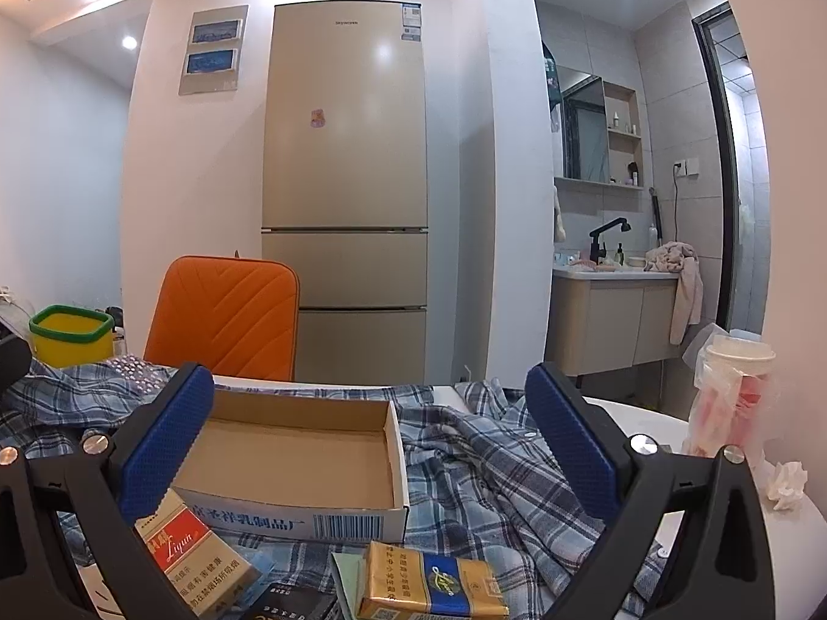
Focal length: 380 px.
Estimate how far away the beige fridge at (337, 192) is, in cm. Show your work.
Physical size ≈ 51.7 cm
Edges: (263, 192), (426, 192)
Size in pixels = 426 - 263 = 163 px
Distance = focal length * physical size / size in pixels = 380 * 51.7 / 163 = 120.5 cm
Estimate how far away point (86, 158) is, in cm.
252.5
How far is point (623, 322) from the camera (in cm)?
128.5
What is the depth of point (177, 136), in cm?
160.9
